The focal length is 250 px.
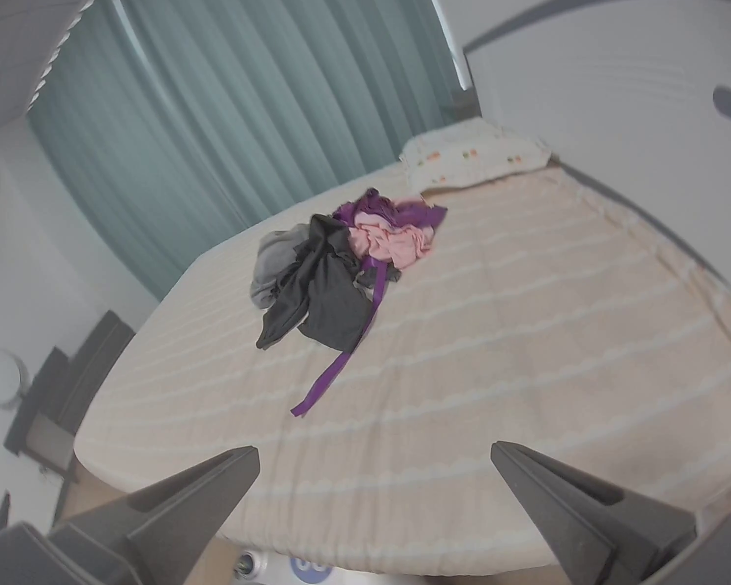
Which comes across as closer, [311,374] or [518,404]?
[518,404]

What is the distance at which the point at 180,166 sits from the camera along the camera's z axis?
1.543m

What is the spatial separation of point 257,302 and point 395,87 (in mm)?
1472

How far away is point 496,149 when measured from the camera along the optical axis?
643mm

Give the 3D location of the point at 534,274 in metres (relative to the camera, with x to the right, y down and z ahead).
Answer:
(0.269, -0.034, 0.361)

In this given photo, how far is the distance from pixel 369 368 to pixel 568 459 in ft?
0.891

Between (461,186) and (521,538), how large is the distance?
76.4 centimetres

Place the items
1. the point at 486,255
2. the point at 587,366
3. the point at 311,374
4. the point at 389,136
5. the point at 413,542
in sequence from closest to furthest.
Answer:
the point at 413,542 < the point at 587,366 < the point at 311,374 < the point at 486,255 < the point at 389,136

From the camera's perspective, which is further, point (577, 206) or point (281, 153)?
point (281, 153)

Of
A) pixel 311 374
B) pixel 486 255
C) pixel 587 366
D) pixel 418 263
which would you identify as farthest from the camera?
pixel 418 263

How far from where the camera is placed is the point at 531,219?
472 millimetres

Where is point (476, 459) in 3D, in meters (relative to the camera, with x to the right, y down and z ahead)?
(0.113, 0.166, 0.210)

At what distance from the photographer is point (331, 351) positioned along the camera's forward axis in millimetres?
417

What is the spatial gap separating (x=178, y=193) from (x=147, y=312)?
1466mm

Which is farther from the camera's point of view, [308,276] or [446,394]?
[308,276]

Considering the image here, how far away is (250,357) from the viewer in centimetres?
49.6

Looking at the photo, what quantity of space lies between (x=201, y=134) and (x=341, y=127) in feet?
3.148

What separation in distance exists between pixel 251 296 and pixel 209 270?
80.5cm

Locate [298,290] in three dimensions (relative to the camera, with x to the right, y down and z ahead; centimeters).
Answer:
(-14.7, -0.5, 54.6)

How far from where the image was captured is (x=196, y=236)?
1.932 m

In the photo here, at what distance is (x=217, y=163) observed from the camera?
1555 millimetres

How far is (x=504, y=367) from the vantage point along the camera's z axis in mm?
273

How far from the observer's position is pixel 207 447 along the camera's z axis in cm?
35.7
